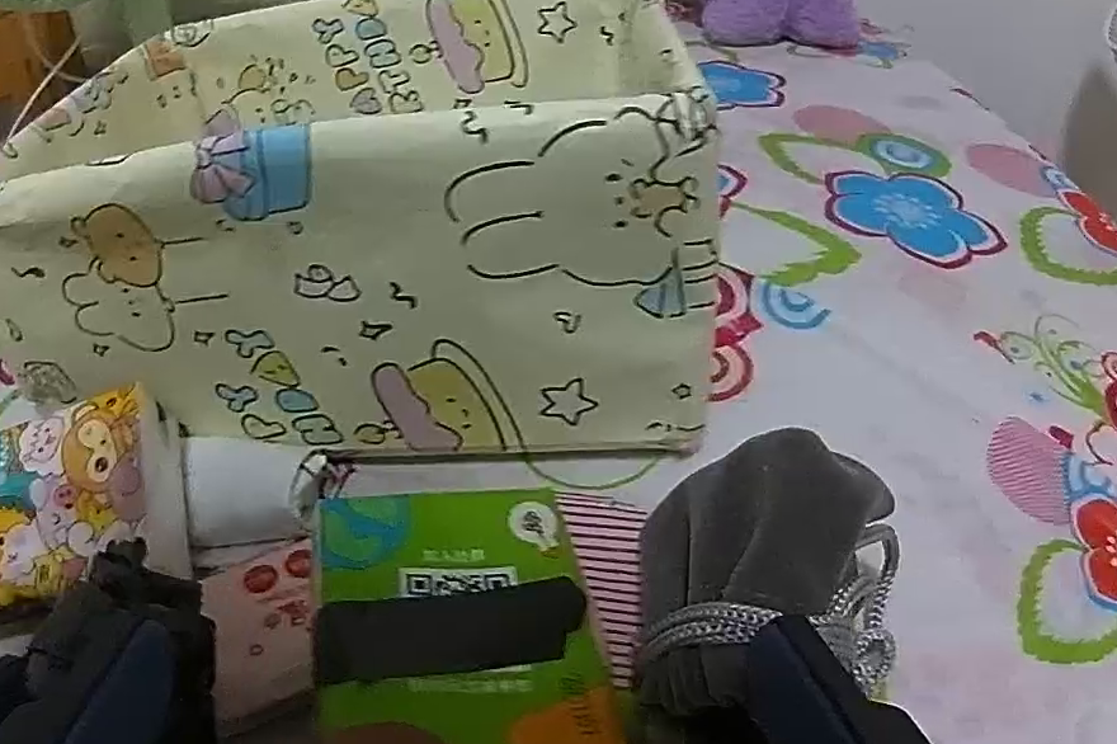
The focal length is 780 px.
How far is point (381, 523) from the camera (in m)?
0.164
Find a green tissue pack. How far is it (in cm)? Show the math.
Location: (466, 658)
Edges: (318, 676), (604, 660)
Size in the image = sqrt((604 - 318)^2 + (676 - 660)^2) = 286 px
Real size ≈ 5.3 cm
Depth = focal length * real size / size in the image = 780 * 5.3 / 286 = 14.5 cm
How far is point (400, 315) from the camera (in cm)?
17.8
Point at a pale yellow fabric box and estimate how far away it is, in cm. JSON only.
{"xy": [339, 252], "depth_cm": 16.9}
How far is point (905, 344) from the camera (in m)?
0.225
